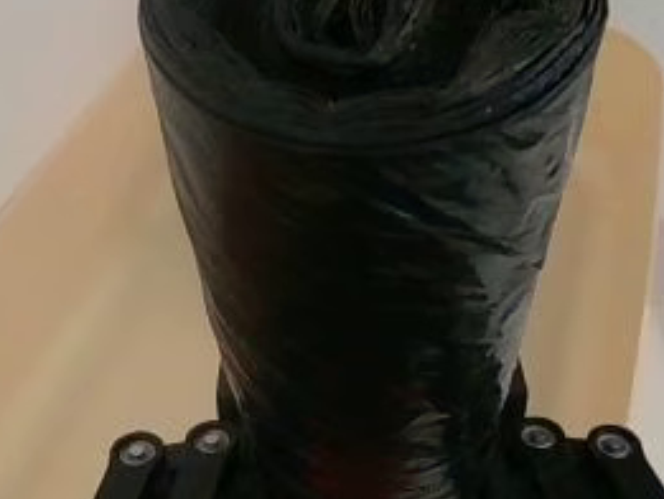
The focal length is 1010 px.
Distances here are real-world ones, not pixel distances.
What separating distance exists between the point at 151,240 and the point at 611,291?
0.216 meters

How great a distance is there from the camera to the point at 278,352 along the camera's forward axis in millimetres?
112

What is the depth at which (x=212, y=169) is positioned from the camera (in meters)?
0.092

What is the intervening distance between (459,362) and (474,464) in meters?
0.032

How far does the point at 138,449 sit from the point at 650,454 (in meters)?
0.309

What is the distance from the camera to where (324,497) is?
137mm

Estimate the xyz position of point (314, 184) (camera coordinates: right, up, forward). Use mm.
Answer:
(-2, 6, 87)

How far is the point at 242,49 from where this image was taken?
0.324 feet

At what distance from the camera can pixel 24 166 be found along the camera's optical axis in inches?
15.49

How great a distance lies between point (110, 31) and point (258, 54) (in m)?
0.362

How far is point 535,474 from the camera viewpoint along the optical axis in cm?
14.4

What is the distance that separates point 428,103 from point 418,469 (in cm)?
6.1

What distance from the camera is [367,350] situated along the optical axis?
10.7 centimetres

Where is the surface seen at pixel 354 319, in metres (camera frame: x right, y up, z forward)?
(0.002, -0.007, 0.102)

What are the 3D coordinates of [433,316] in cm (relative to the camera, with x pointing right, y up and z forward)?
(1.0, -0.7, 10.3)

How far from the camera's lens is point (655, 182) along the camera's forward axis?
0.417 m

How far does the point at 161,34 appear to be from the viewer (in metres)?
0.091
